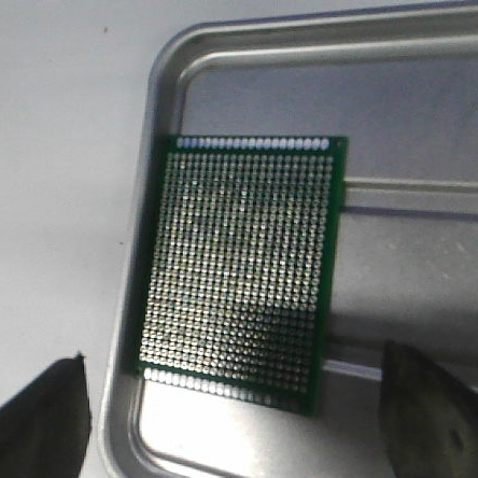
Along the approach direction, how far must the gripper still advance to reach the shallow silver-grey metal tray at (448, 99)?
55 mm
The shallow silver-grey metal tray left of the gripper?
No
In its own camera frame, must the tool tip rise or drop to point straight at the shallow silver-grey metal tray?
Up
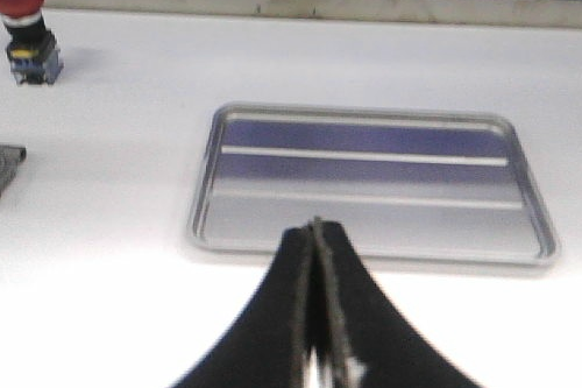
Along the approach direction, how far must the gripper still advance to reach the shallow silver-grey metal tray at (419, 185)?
268 mm
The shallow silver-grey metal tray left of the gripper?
No
